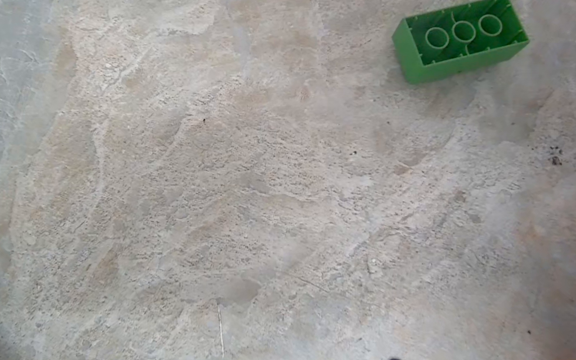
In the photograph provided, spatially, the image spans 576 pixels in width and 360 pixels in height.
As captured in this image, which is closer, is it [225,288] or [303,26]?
[225,288]

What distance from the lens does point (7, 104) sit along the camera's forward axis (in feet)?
0.709

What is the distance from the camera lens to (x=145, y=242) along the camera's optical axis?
0.207 m

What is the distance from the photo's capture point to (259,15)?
0.800 feet

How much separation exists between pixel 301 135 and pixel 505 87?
0.124 metres

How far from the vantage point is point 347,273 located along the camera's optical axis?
0.705ft

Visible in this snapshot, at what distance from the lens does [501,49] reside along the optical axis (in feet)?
0.747

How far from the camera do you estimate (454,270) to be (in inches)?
8.70

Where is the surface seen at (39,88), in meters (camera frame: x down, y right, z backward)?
(-0.052, -0.152, -0.220)

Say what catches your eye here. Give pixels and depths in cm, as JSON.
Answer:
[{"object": "table", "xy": [210, 177], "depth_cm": 21.9}]

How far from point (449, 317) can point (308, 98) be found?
0.130m

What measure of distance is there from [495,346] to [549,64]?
0.156m

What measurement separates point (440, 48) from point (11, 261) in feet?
0.842

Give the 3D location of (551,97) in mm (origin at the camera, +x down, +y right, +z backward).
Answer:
(-46, 151, -248)

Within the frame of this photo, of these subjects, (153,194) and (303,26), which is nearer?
(153,194)

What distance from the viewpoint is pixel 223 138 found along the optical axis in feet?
0.736

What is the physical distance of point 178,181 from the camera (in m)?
0.216

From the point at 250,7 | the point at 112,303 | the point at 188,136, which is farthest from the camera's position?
the point at 250,7
